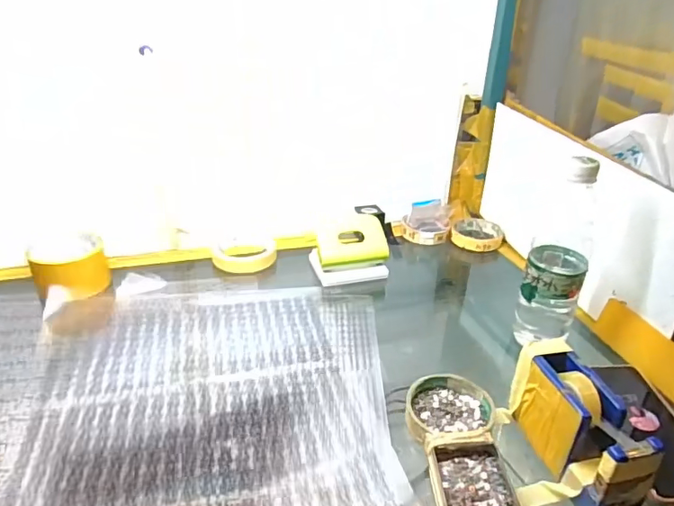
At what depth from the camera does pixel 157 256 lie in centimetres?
77.6

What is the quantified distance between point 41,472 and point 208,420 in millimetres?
137

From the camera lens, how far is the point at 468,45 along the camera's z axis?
82.7cm

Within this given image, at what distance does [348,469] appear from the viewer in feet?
1.371

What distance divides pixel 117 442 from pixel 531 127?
2.216 ft

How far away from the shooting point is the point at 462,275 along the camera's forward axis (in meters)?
0.998

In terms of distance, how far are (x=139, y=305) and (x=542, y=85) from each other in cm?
82.9

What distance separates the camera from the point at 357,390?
522 mm

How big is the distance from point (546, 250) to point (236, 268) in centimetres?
43.2

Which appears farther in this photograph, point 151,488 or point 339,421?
point 339,421

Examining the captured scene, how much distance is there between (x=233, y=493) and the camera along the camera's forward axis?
423mm

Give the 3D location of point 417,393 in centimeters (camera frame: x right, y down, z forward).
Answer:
(8.2, 14.2, 50.6)

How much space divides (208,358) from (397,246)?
1.242 ft

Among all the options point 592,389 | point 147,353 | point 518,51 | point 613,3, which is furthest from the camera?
point 518,51

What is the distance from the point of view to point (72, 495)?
0.425 m

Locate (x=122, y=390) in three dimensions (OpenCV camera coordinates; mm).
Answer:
(-216, 139, 530)

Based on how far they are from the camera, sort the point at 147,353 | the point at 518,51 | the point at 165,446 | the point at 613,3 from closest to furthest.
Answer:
the point at 165,446 → the point at 147,353 → the point at 613,3 → the point at 518,51

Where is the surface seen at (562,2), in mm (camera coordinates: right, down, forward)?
(410, -454, 903)

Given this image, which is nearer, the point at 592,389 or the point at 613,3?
the point at 592,389

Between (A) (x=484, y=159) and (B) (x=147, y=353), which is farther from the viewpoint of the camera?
(A) (x=484, y=159)

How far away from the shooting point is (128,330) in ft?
2.018

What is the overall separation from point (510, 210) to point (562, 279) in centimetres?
32.2

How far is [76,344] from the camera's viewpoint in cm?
58.9
